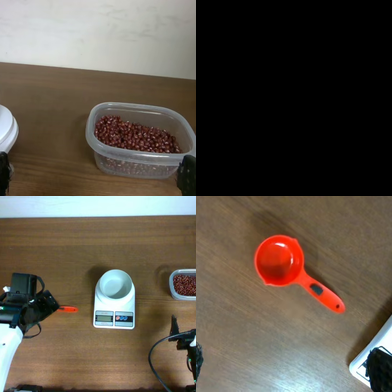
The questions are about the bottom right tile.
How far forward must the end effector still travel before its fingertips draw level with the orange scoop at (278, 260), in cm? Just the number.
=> 15.2
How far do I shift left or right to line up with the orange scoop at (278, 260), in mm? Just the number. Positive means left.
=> 11
